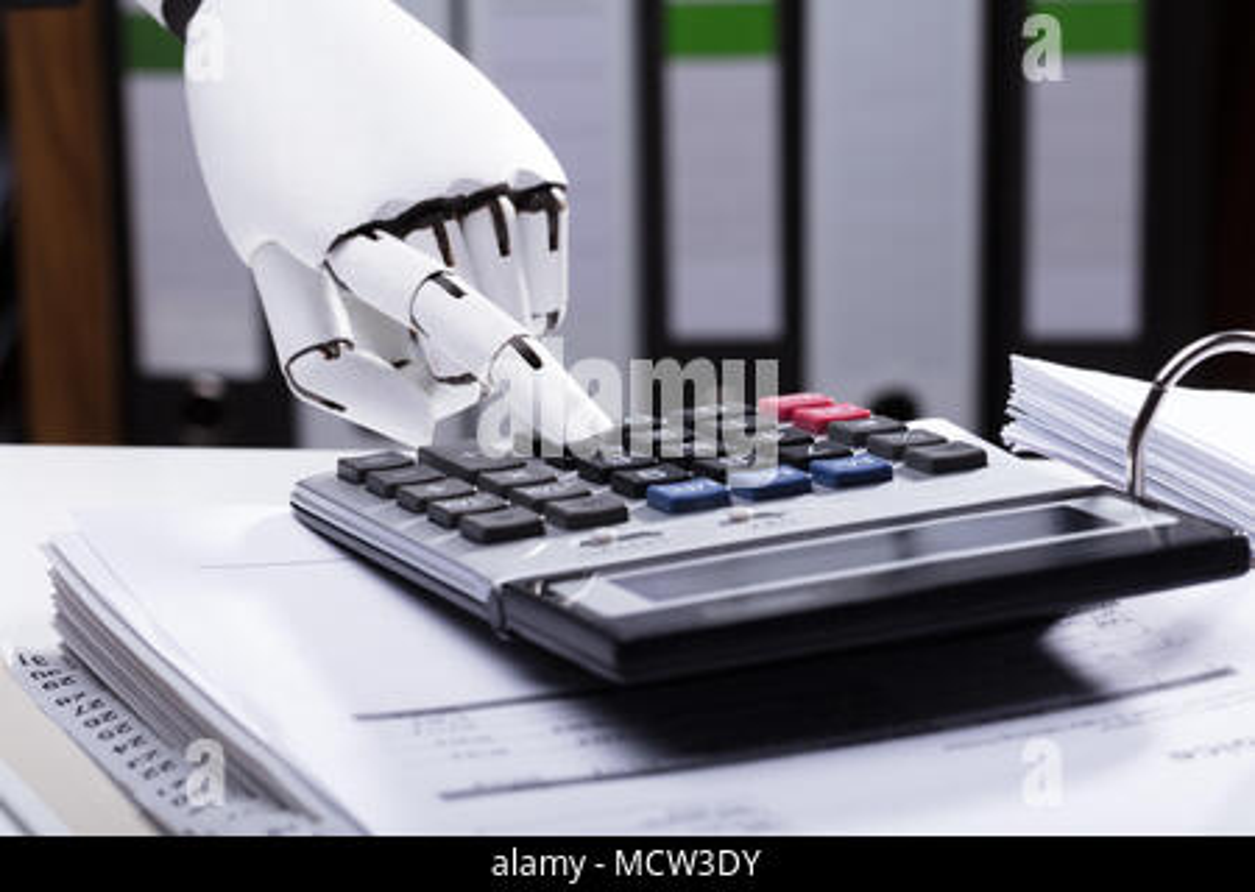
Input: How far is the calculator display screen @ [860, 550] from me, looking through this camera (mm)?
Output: That's 574 mm.
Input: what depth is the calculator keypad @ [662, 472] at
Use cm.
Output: 62.2 cm from the camera.
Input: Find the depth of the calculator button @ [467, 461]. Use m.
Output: 0.642 m from the camera.
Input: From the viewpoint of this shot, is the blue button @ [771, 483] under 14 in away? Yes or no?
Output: No.
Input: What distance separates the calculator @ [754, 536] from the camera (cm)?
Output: 58.7 cm or so.
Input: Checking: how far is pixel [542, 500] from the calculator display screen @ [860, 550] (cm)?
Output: I'd say 6.7 cm.
